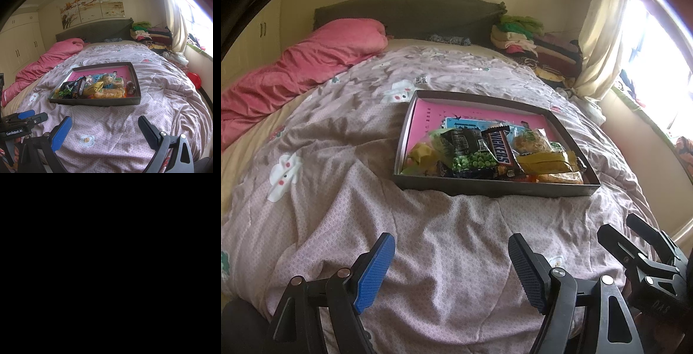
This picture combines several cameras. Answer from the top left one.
[INFO] the gold wrapper at column 93, row 88 width, estimated: 0.024 m.
[INFO] range to the gold wrapper at column 93, row 88: 0.191 m.
[INFO] the orange biscuit pack at column 109, row 93 camera range: 0.215 m.
